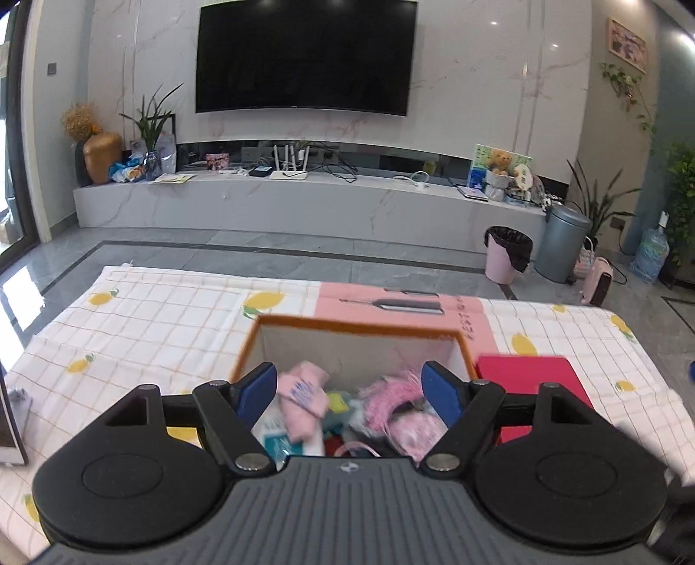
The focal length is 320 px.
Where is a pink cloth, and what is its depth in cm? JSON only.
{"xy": [300, 387], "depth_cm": 28.2}
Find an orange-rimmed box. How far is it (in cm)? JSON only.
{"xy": [355, 353], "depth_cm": 31.6}
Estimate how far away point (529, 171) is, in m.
1.671
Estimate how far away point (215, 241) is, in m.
1.600
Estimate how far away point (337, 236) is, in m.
1.727
